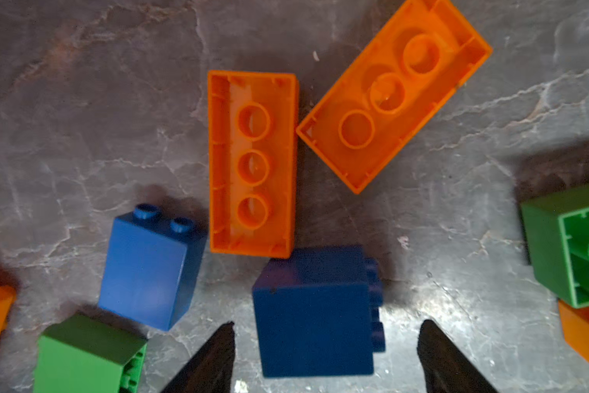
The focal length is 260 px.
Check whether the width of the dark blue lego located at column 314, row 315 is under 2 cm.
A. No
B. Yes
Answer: A
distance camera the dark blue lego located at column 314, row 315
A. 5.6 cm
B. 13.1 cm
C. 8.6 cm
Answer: C
